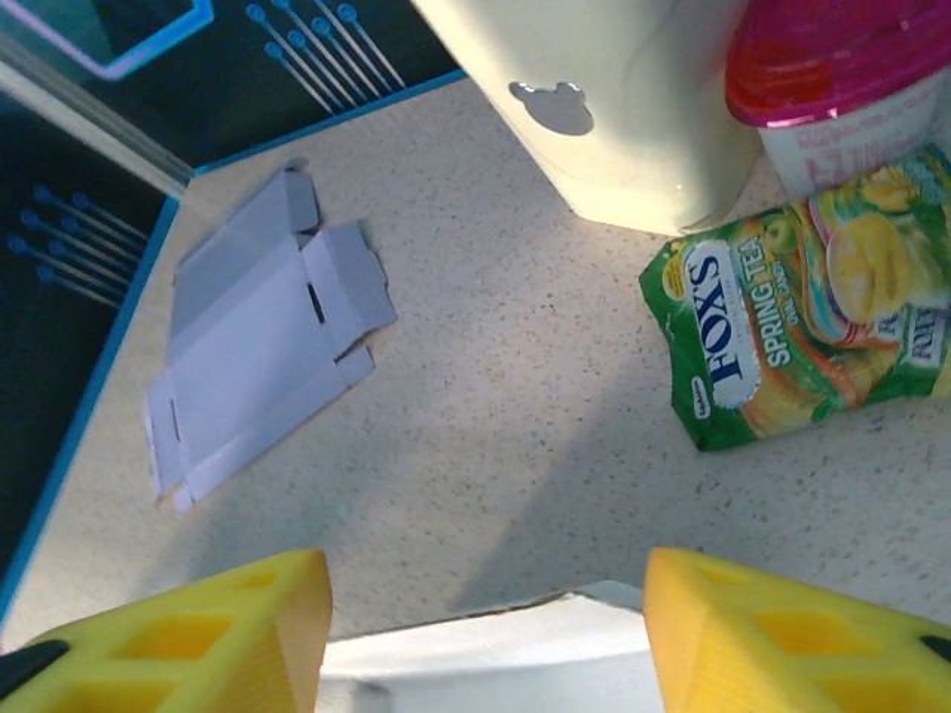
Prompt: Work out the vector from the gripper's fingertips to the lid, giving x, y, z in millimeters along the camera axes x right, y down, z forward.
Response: (143, -167, 158)

